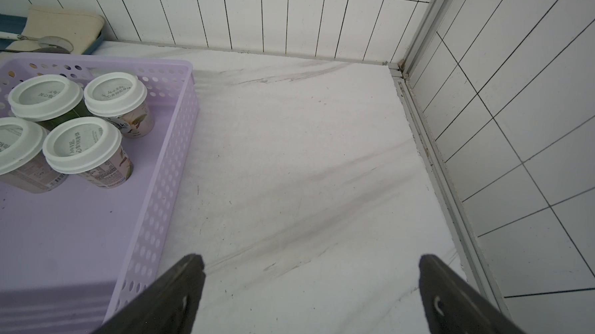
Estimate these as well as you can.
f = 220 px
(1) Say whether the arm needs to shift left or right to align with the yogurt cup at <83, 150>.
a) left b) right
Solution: a) left
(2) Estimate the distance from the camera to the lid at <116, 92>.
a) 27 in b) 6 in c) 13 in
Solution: c) 13 in
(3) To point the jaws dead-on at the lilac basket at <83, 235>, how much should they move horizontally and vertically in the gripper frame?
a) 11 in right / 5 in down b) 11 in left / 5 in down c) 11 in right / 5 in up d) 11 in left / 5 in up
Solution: b) 11 in left / 5 in down
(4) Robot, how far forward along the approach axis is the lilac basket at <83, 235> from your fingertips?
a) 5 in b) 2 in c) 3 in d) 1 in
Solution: a) 5 in
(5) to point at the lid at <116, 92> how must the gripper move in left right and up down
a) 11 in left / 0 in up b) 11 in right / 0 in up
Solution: a) 11 in left / 0 in up
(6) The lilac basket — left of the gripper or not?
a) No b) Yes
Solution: b) Yes
